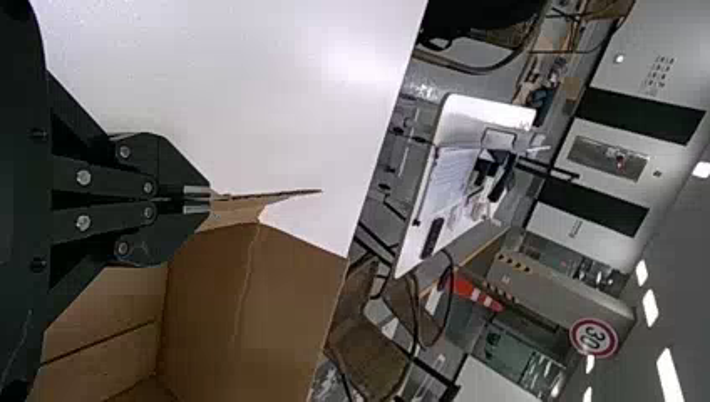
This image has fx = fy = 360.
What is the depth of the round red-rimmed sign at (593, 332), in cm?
422.7
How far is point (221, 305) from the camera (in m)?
0.282
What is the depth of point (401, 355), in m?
1.742
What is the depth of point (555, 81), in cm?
449.0
